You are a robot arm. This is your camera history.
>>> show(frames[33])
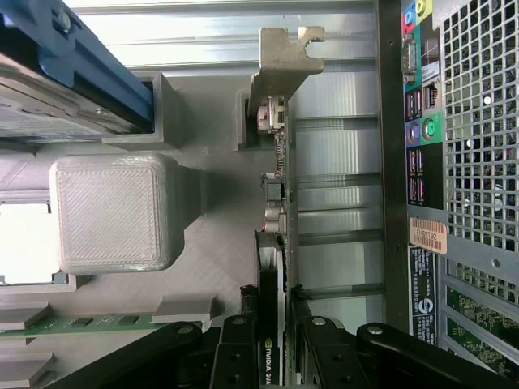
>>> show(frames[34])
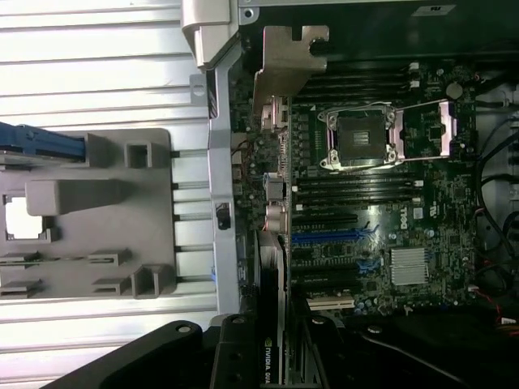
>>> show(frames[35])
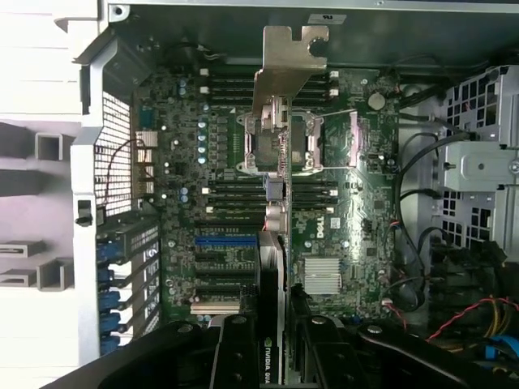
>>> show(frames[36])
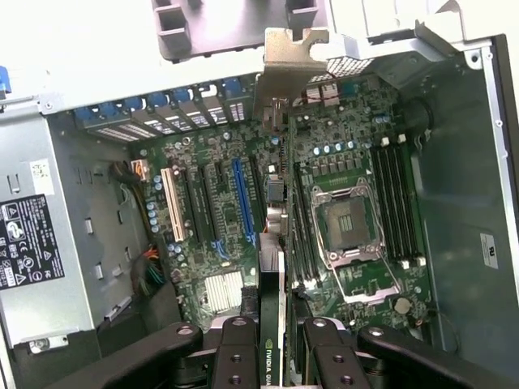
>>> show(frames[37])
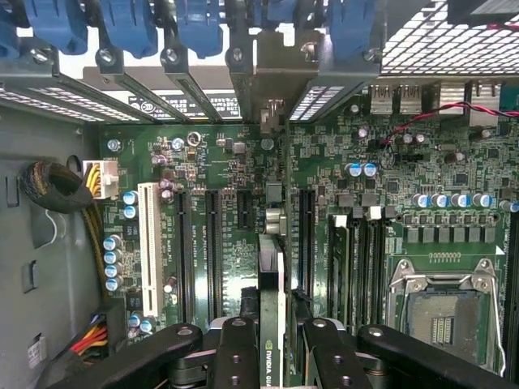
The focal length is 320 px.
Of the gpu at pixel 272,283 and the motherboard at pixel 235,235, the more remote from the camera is the motherboard.
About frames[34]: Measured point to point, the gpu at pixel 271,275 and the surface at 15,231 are 38cm apart.
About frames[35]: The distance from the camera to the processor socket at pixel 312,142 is 37cm.
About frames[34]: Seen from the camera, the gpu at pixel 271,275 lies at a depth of 14cm.
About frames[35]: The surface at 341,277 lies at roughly 39cm from the camera.
